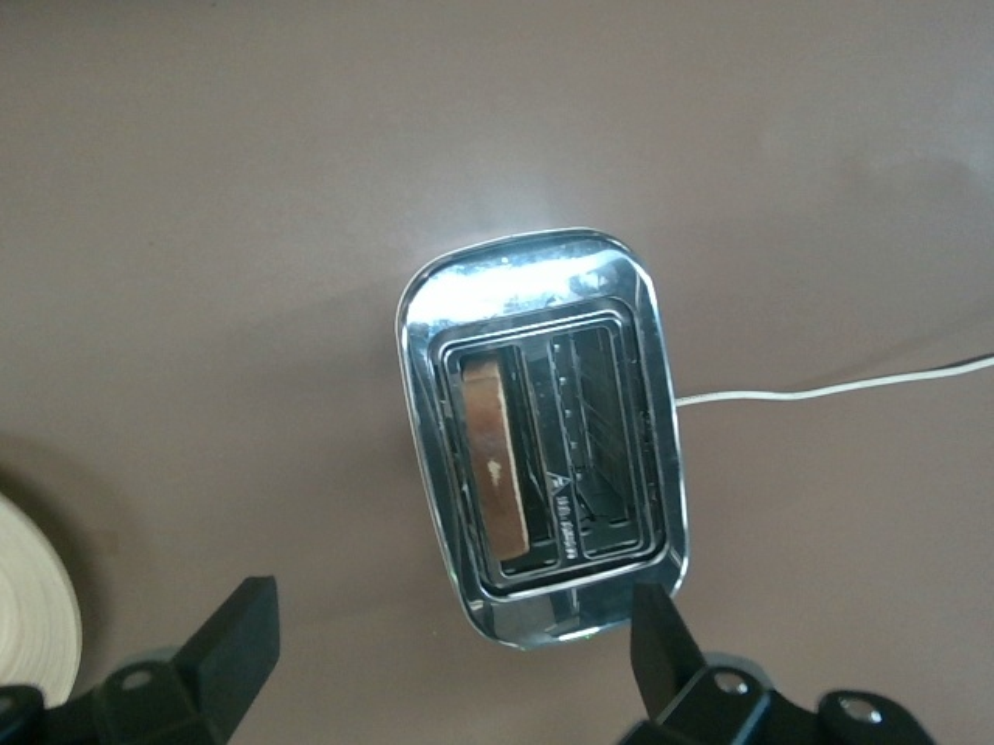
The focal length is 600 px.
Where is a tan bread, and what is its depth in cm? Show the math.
Pixel: (488, 427)
Edges: (477, 359), (509, 560)
Span in pixels = √((509 - 477)² + (560 - 359)²) = 204 px
Real span ≈ 11.3 cm
Distance from the camera = focal length × real span / span in pixels = 600 × 11.3 / 204 = 33.2 cm
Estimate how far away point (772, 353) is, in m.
0.551
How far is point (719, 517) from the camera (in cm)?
57.4
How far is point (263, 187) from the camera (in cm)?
48.2
